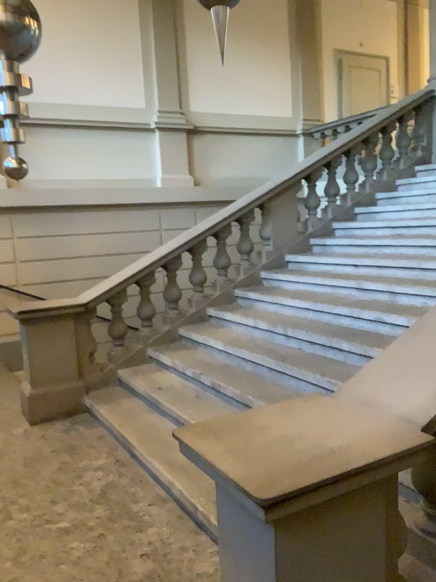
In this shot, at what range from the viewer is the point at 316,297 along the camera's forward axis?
442 cm

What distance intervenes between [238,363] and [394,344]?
7.29 feet

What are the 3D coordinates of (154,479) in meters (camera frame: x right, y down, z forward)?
(-0.39, 1.15, 3.21)

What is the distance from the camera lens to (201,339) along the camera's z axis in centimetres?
470

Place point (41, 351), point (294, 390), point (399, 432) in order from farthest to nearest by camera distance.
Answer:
point (41, 351), point (294, 390), point (399, 432)

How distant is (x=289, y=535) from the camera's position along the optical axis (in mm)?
1367

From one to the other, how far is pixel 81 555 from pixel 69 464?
3.46 feet

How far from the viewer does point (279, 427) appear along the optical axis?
1.55 meters

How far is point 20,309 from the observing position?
438 cm

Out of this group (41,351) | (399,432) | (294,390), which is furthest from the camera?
(41,351)

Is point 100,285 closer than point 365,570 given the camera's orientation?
No

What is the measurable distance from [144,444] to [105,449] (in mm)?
412

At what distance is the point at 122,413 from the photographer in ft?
13.3

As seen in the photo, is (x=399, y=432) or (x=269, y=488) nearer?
(x=269, y=488)

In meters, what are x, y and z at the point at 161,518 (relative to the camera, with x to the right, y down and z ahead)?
(-0.30, 1.23, 2.85)

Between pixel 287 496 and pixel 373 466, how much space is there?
29 centimetres

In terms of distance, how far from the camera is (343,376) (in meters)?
3.35

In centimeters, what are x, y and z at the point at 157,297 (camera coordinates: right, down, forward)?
(-58, 6, 496)

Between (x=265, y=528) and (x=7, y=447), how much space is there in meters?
3.05

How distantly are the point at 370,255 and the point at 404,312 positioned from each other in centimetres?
119

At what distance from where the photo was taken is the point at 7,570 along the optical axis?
2462 millimetres

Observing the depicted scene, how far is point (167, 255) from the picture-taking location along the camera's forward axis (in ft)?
16.0
